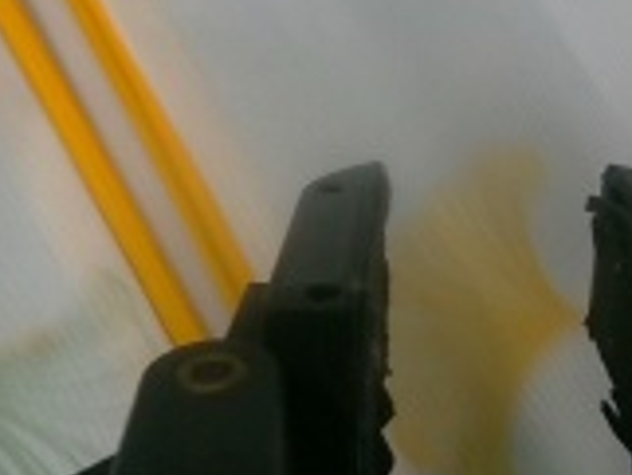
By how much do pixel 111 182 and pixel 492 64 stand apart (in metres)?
0.070

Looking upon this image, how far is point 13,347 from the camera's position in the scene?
14.0 cm

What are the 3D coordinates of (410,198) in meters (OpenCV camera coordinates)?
(0.017, -0.007, 0.147)

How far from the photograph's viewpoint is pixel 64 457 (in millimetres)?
136

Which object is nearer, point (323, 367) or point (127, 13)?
point (323, 367)

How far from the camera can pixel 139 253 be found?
0.143 meters

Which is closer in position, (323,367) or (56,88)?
(323,367)

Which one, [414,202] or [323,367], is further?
[414,202]

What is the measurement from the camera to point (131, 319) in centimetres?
14.1

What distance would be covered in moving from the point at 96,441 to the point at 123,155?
0.152 feet

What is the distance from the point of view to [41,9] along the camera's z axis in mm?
153

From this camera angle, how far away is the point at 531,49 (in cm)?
15.4

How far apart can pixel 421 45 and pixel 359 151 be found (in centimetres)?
2.4

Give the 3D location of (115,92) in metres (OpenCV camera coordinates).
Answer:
(-0.034, -0.025, 0.150)

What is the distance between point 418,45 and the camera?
153 millimetres

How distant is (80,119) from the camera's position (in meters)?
0.148

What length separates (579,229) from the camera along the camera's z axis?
0.478ft

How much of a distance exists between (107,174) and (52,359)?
0.102ft

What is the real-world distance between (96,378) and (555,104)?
91 millimetres

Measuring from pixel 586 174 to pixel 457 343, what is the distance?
0.128 ft

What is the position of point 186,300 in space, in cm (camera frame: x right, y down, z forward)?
(-2.0, 1.0, 14.2)
